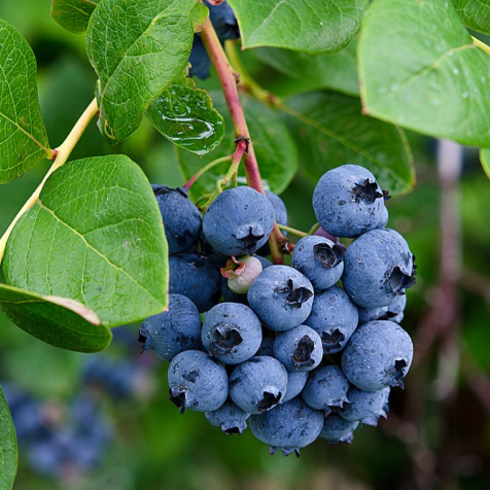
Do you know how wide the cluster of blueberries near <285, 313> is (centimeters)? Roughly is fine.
6 cm.

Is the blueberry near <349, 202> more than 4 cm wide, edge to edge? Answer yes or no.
No.

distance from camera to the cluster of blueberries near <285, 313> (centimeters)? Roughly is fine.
23 cm.

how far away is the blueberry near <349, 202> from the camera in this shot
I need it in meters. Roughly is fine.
0.25 m.

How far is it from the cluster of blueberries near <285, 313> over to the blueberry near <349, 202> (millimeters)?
28 mm.

